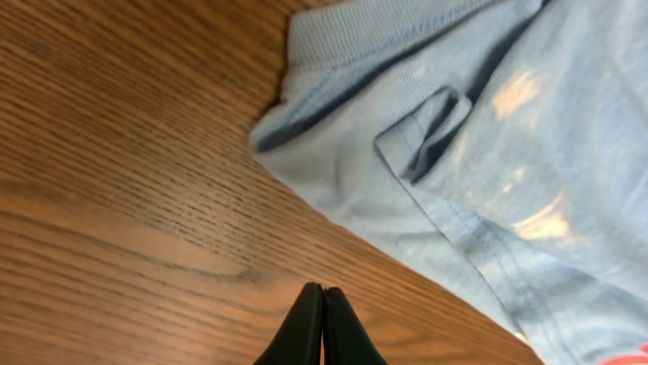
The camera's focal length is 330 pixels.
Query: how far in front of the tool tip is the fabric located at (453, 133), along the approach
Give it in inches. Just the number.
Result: 2.2
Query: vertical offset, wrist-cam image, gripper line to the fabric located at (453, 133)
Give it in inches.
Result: up: 1.3
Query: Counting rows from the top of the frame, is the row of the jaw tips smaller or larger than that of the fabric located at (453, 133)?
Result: larger
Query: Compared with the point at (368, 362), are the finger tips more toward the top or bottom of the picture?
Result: top
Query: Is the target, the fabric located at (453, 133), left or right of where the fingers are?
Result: right
